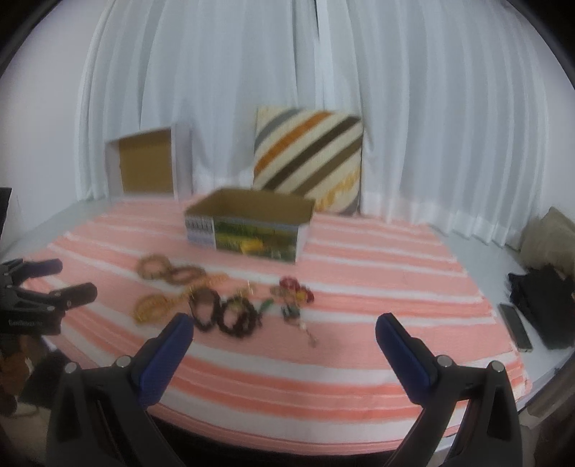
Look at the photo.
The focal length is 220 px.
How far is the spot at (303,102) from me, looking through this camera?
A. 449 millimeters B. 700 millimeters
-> B
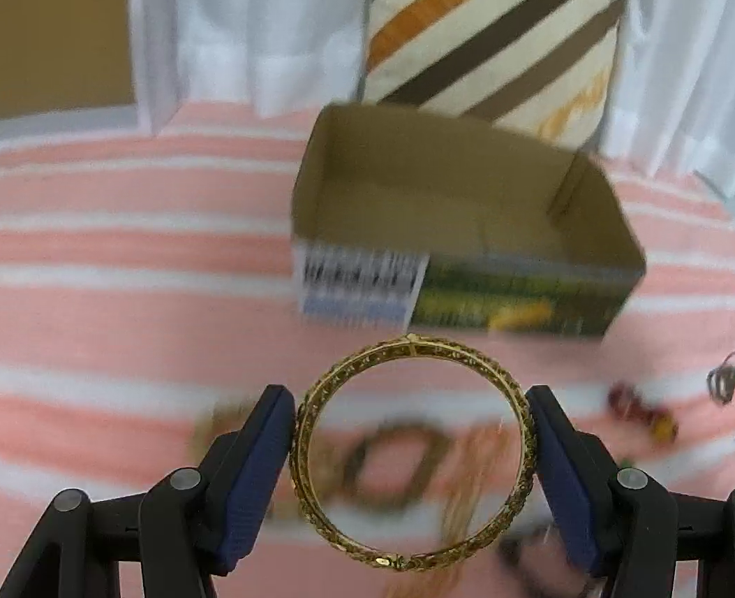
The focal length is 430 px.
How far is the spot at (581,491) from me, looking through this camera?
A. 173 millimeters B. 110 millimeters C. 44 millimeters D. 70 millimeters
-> D
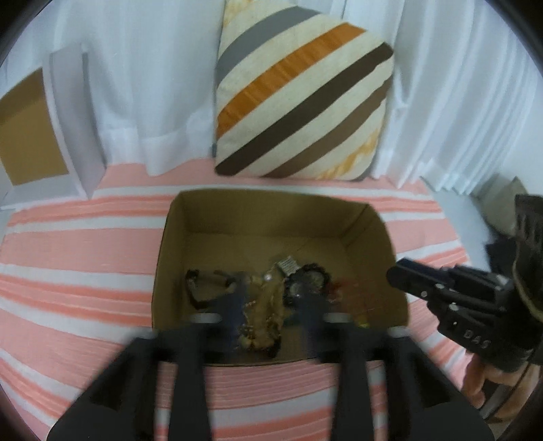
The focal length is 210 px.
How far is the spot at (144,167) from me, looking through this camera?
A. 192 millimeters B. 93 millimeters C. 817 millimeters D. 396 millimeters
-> D
